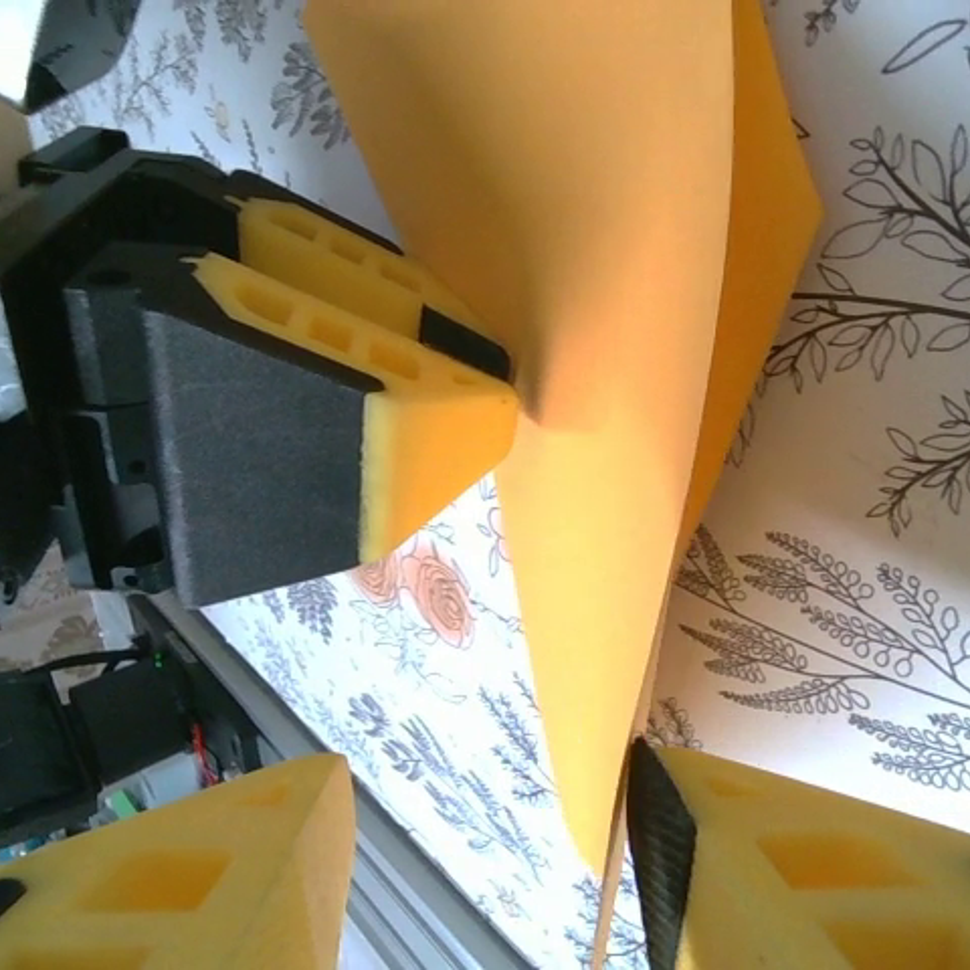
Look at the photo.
The separation between the fingertips and the orange paper sheet near (546, 142) measures 10 centimeters.
